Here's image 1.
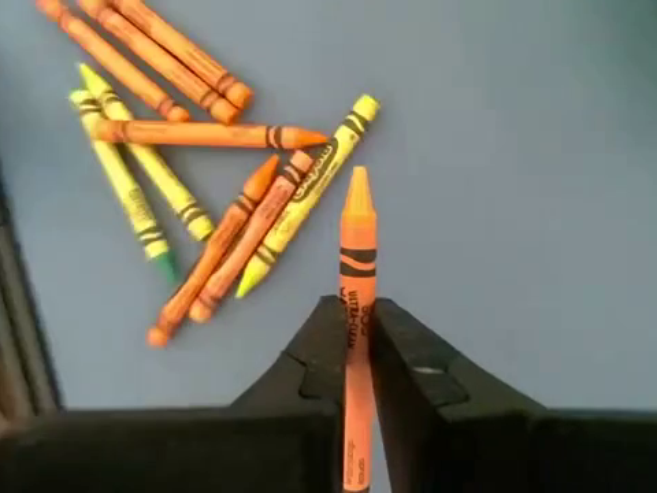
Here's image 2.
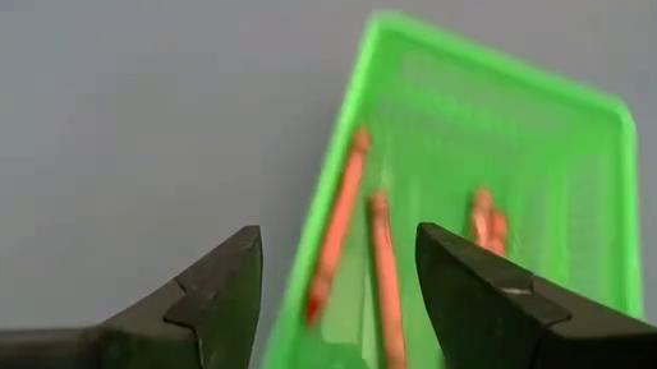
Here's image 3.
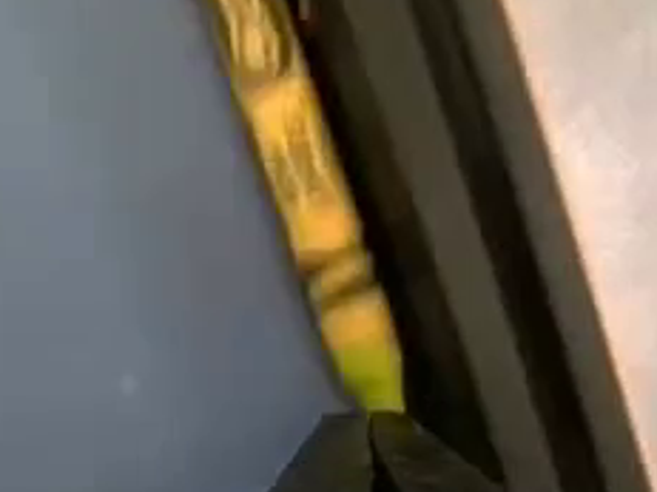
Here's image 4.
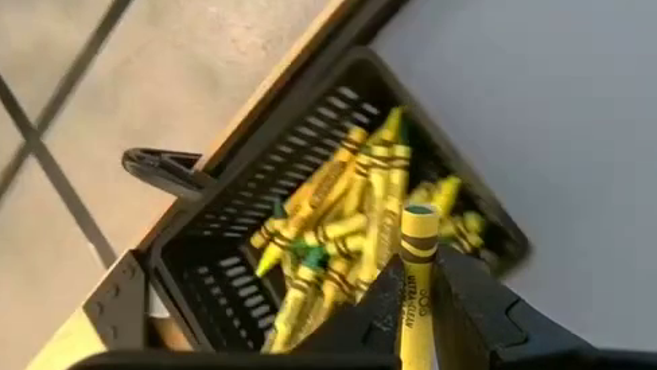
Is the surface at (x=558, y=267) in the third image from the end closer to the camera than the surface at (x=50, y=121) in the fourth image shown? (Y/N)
Y

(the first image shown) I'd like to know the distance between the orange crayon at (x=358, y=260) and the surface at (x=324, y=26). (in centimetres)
11.7cm

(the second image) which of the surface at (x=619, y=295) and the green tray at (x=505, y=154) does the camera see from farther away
The green tray at (x=505, y=154)

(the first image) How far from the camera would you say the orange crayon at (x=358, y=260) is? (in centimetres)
9.7cm

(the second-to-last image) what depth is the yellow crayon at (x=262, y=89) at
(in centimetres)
10.3cm

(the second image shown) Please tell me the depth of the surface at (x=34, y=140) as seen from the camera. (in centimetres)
16.9cm

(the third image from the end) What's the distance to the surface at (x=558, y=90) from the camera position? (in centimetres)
16.7cm

